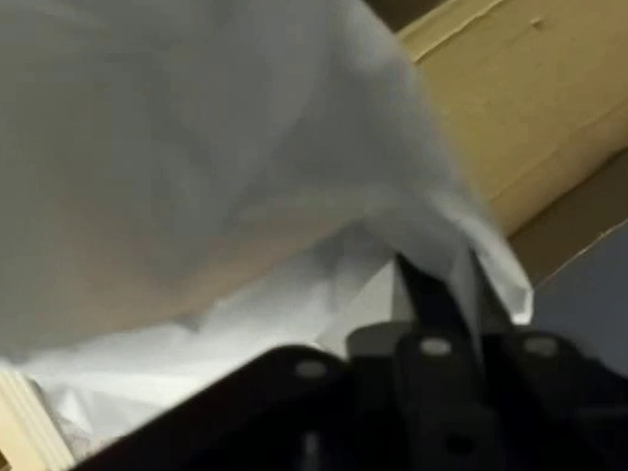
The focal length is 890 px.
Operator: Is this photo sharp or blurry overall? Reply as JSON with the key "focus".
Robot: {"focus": "blurry"}
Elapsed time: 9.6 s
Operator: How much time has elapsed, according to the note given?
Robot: 9.6 seconds
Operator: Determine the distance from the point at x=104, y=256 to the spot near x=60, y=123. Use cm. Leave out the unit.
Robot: 3.0
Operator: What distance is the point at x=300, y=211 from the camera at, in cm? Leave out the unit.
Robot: 16.7
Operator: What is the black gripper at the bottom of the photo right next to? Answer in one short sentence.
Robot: The black gripper is next to a thin, white, sheet-like material.
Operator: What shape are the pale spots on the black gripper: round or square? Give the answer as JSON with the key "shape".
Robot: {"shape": "round"}
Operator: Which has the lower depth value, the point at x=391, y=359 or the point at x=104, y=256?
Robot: point at x=391, y=359
